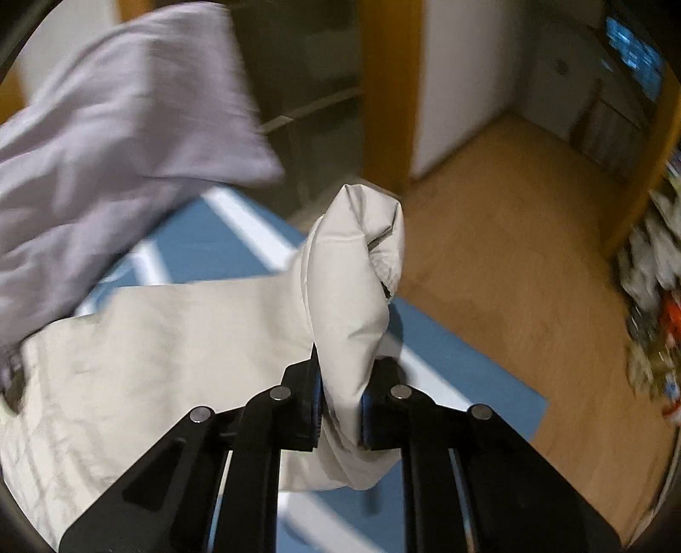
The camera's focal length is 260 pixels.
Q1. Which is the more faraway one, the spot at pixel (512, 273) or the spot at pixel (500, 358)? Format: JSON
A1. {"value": "spot at pixel (512, 273)"}

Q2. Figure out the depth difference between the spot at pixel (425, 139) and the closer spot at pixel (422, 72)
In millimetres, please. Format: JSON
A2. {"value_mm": 422}

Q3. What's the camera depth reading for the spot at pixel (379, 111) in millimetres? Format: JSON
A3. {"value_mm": 1125}

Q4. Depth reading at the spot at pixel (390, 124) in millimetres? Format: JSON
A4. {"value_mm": 1151}

